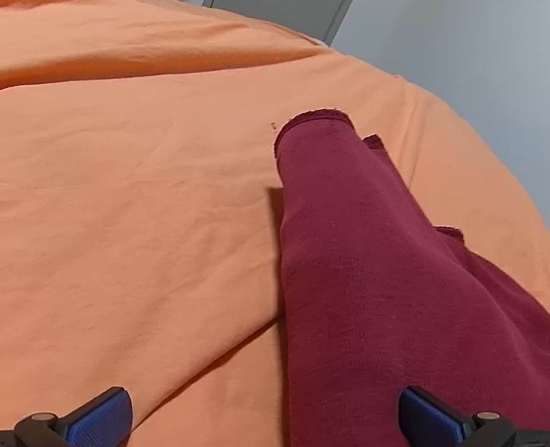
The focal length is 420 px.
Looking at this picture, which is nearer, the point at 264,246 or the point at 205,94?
the point at 264,246

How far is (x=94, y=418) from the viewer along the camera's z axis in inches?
3.54

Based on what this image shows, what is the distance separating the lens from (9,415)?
0.108 metres

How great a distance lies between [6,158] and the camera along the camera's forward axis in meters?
0.198

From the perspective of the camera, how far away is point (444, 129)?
573 millimetres

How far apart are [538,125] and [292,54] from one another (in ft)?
4.133

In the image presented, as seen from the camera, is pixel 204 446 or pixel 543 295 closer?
pixel 204 446

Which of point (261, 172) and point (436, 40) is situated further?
point (436, 40)

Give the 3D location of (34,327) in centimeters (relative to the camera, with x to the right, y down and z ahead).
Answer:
(-9.3, 3.7, 13.6)

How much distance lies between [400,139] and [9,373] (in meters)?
0.446

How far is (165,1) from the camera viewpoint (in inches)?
44.77

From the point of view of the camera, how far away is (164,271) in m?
0.181

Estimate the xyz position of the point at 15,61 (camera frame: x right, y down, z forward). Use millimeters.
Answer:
(-198, -136, 260)

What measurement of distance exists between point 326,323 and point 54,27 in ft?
1.391

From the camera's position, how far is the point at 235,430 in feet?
0.470

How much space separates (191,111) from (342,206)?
0.183 metres

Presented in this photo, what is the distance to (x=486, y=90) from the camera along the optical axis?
1614mm

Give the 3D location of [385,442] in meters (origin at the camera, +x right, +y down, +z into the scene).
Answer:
(0.033, 0.062, 0.105)

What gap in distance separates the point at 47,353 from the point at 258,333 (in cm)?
9.3

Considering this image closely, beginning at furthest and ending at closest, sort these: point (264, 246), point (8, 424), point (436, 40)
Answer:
point (436, 40), point (264, 246), point (8, 424)

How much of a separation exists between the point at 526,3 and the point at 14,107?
1938 millimetres

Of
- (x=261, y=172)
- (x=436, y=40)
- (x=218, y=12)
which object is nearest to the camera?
(x=261, y=172)

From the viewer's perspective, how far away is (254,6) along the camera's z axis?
2.275 metres
